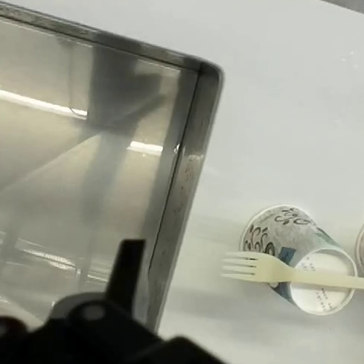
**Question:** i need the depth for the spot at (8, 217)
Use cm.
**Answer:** Approx. 59.8 centimetres.

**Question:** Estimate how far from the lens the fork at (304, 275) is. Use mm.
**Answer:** Approx. 445 millimetres.

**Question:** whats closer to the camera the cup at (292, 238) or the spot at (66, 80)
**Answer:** The cup at (292, 238).

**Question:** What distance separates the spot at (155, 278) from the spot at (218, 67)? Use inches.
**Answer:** Approx. 9.0 inches.

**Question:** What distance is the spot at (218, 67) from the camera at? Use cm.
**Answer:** Approx. 52.6 centimetres.

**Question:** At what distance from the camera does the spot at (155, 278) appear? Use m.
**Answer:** Approx. 0.578 metres.

